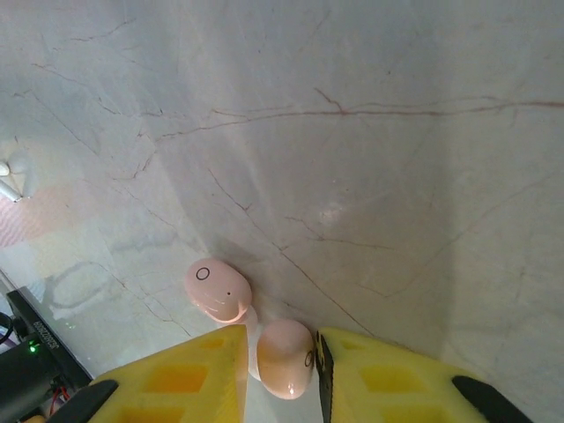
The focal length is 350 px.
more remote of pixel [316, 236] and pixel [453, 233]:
Pixel [316, 236]
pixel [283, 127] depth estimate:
77 millimeters
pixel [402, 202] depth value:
66 millimeters
